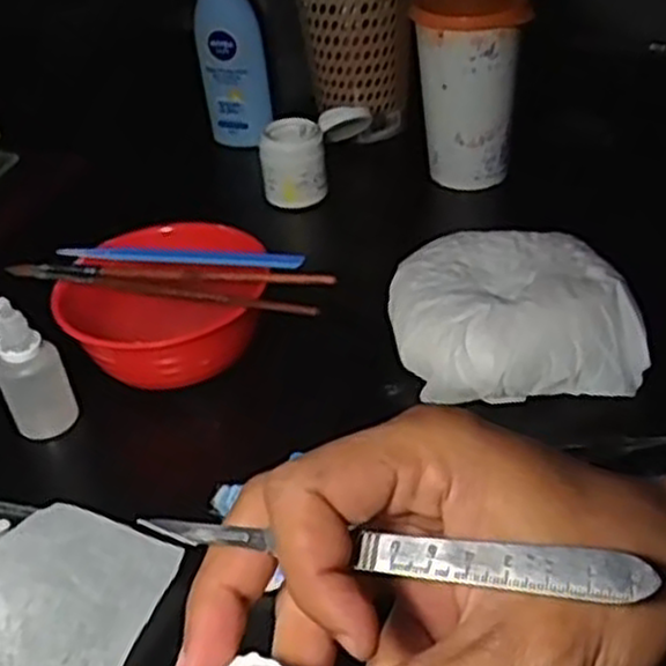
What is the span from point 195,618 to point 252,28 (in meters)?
0.502

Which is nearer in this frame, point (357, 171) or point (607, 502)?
point (607, 502)

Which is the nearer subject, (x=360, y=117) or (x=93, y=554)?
(x=93, y=554)

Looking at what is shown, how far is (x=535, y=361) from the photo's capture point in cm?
41.6

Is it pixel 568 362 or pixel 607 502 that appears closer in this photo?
pixel 607 502

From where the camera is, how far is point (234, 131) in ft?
2.259

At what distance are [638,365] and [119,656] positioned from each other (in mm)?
267

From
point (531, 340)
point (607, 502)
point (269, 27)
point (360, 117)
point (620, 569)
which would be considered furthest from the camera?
point (269, 27)

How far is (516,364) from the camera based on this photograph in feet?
1.359

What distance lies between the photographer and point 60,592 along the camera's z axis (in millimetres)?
351

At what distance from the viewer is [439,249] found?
48.5cm

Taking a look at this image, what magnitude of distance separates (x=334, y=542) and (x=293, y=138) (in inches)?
15.79

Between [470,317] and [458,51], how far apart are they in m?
0.202

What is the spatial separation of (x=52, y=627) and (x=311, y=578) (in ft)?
0.564

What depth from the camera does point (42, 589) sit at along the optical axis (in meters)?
0.349

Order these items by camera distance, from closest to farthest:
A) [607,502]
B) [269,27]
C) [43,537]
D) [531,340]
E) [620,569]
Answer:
[620,569], [607,502], [43,537], [531,340], [269,27]

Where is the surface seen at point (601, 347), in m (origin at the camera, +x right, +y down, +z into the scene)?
(0.133, 0.007, 0.425)

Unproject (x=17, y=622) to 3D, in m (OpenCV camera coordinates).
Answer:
(-0.119, 0.110, 0.342)

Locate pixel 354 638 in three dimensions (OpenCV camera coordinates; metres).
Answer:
(0.006, 0.075, 0.217)

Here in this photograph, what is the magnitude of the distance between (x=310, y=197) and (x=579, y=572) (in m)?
0.425

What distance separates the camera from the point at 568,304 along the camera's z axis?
1.394 ft

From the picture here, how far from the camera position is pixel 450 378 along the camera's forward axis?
426mm

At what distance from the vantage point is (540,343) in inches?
16.49
